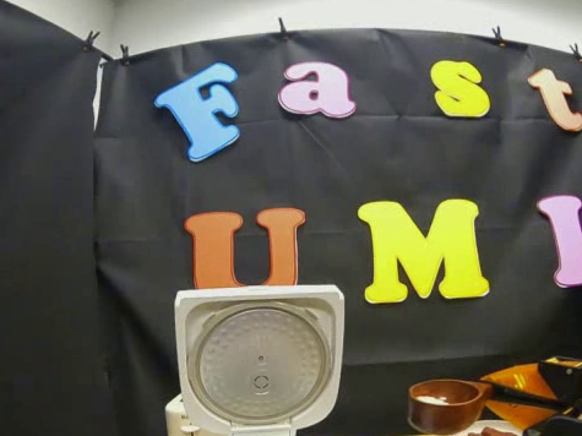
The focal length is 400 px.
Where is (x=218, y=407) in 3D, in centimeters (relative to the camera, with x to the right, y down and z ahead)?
(-9.7, 30.2, 48.4)

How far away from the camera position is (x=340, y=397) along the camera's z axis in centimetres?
88.8

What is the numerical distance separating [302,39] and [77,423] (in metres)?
1.439

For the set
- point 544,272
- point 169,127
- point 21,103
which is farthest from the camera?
point 169,127

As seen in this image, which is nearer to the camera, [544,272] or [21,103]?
[21,103]

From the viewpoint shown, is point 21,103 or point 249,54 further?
point 249,54

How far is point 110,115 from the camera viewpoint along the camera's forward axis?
110.7 centimetres

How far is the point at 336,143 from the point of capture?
1.088m

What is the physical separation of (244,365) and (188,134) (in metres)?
0.833

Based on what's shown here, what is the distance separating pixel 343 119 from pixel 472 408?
95.7 centimetres

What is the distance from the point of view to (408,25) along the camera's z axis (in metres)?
1.189

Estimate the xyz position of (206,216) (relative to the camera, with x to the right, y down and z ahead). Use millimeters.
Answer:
(-227, -9, 1045)

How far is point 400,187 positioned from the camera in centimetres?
104.6

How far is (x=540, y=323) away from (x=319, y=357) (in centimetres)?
77.3

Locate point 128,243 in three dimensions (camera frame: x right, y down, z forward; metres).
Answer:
(-0.442, 0.067, 0.999)

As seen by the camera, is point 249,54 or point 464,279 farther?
point 249,54

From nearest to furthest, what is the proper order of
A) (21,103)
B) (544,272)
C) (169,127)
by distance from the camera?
(21,103) < (544,272) < (169,127)

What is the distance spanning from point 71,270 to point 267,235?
0.525 meters

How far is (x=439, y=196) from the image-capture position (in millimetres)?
1034

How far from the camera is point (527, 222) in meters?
0.987

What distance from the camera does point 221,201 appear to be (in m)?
1.057

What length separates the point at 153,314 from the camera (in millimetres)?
945

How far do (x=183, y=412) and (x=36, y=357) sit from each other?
0.416m
